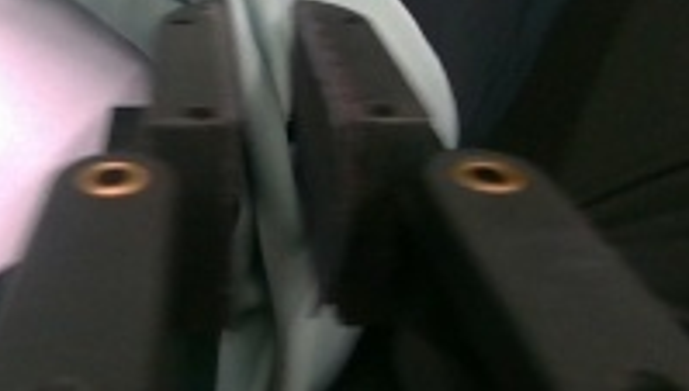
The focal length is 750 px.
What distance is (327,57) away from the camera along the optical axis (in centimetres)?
9.8

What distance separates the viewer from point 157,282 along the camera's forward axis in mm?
61

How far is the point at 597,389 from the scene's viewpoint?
0.06m

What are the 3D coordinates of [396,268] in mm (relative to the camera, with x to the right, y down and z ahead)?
(5, 8, 89)

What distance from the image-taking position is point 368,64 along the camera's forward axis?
9.7 cm

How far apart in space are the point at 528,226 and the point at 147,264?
3.5cm

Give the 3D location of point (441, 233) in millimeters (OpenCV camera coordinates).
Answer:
(9, 3, 74)

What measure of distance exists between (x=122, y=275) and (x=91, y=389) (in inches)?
0.46

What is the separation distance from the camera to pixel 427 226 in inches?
3.03

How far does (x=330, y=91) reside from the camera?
89 millimetres

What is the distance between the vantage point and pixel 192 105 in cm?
8.5

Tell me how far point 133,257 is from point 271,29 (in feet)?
0.21

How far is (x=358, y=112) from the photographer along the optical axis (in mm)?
86

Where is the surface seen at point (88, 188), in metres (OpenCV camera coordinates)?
(-0.025, -0.001, 0.071)

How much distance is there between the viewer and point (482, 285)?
0.07 m

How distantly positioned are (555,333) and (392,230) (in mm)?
29
